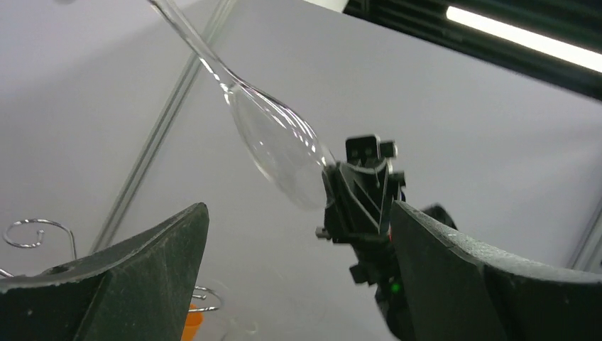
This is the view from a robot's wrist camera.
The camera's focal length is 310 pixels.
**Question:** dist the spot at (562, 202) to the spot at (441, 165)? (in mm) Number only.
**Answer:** 250

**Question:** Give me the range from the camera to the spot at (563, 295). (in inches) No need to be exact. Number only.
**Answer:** 2

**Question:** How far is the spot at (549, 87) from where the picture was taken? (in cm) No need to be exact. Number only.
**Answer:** 67

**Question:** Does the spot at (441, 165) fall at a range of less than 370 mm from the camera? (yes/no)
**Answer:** no

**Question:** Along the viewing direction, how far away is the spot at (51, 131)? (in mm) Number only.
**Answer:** 608

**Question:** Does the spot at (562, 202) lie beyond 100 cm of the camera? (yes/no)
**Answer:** no

